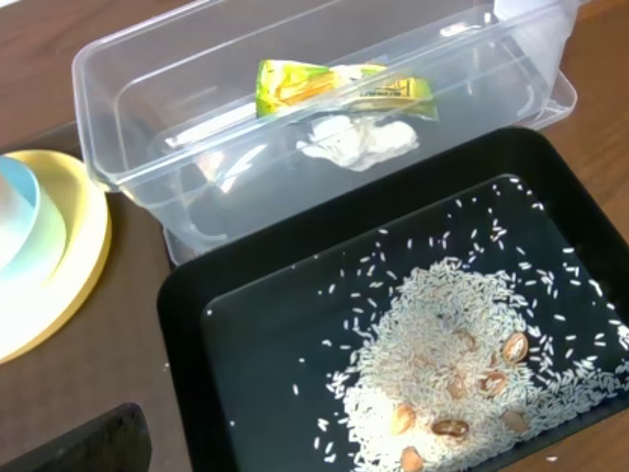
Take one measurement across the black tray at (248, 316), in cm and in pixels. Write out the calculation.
Real size ≈ 27.2 cm
Opposite edges: (186, 436), (626, 246)
Apparent size = √((626 − 186)² + (436 − 246)²) = 479 px
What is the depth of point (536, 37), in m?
0.313
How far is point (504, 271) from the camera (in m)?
0.318
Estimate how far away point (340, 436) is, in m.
0.287
